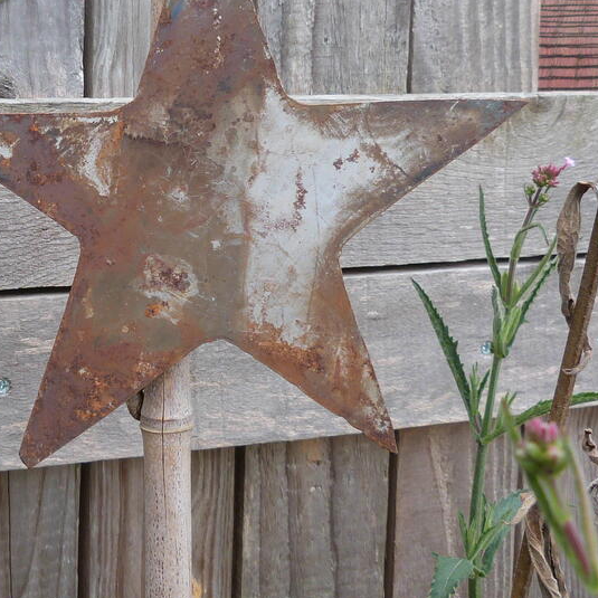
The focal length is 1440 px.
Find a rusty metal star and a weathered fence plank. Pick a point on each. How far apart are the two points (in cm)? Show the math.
Rusty metal star: pixel (212, 209), depth: about 55.9 cm
Weathered fence plank: pixel (9, 342), depth: about 70.1 cm
Difference in the image plane: about 11.2 cm
Depth difference = 70.1 - 55.9 = 14.2 cm
Straight-line distance = sqrt(difference in the image plane^2 + depth difference^2) = sqrt(11.2^2 + 14.2^2) = 18.1 cm
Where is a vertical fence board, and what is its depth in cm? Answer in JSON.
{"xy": [457, 54], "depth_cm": 77.9}
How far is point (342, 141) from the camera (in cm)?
56.1
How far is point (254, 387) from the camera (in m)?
0.74
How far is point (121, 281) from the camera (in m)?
0.56
